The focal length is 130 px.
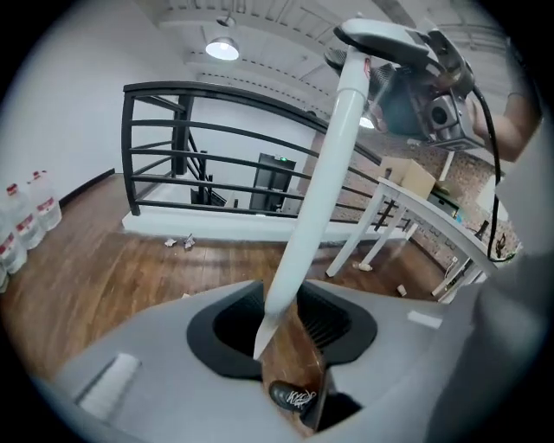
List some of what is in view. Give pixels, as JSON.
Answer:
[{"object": "white shaft", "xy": [313, 208]}]

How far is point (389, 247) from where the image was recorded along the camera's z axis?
1.641m

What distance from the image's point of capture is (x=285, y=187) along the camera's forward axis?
7.115 m

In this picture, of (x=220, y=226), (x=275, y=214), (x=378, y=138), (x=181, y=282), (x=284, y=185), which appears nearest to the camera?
(x=181, y=282)

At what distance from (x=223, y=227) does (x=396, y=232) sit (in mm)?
3091

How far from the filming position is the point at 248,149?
17.115 ft

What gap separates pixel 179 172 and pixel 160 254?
1.323 metres

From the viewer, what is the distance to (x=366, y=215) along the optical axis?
0.685 m

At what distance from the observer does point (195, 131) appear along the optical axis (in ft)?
13.406

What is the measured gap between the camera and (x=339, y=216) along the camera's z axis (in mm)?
4399

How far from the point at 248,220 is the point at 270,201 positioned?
6147mm

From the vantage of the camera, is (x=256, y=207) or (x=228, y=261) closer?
(x=228, y=261)

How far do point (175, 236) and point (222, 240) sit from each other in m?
0.368

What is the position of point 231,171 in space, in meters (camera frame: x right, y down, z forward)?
(-2.046, -2.031, 5.471)

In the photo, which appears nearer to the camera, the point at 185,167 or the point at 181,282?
the point at 181,282

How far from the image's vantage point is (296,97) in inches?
168.61

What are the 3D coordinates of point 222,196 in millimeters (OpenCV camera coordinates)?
(-2430, -897, 5437)

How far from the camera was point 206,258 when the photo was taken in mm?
778
